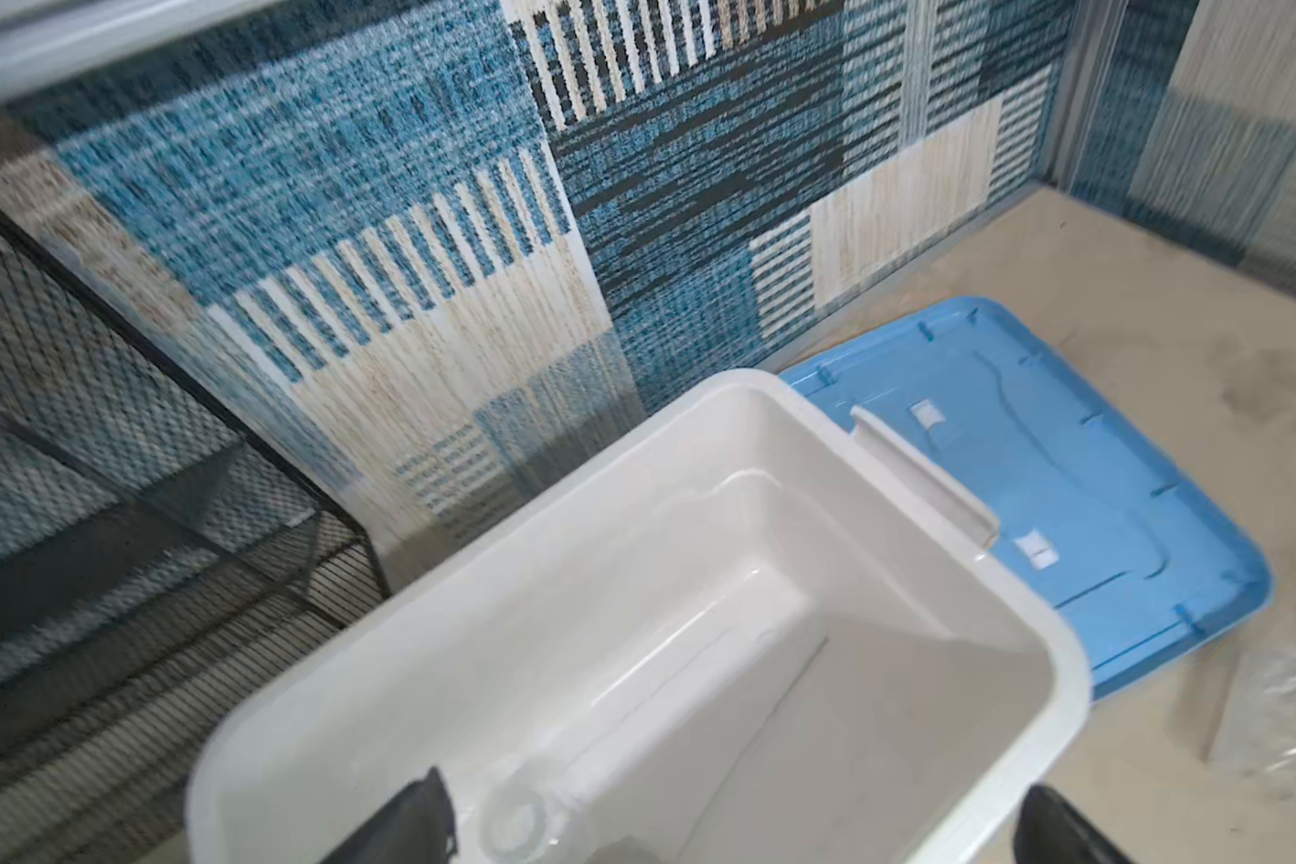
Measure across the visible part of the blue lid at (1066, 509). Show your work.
True span ≈ 33.9 cm
Endpoints: (886, 325), (1199, 645)
Span in pixels = √((1199 − 886)² + (645 − 325)²) = 448 px
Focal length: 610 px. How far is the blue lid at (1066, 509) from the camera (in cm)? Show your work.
Depth = focal length × true span ÷ span in pixels = 610 × 33.9 ÷ 448 = 46.2 cm
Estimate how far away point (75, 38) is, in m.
0.226
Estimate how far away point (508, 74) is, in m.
0.361
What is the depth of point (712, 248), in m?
0.522
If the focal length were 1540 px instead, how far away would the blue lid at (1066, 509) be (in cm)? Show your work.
Depth = focal length × true span ÷ span in pixels = 1540 × 33.9 ÷ 448 = 116.5 cm
